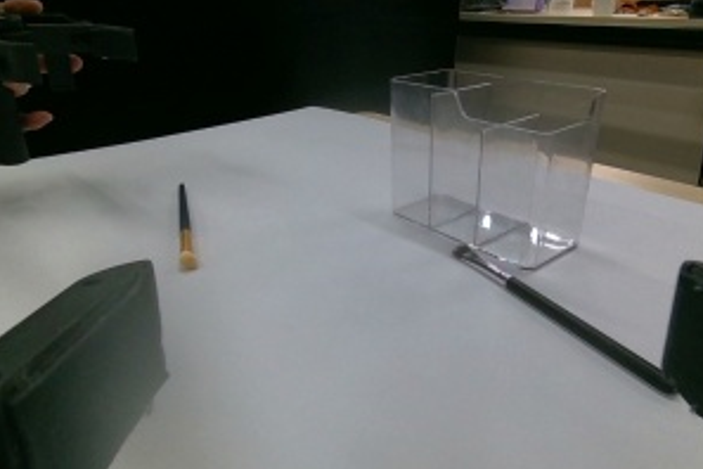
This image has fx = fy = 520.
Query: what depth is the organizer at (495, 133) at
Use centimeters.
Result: Roughly 29.3 cm from the viewpoint.
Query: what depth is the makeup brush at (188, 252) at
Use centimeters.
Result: Roughly 32.5 cm from the viewpoint.
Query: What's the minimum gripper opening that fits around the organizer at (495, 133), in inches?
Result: Around 5.1 in, I'd say.
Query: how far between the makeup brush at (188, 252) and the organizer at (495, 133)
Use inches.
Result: My estimate is 7.9 in.
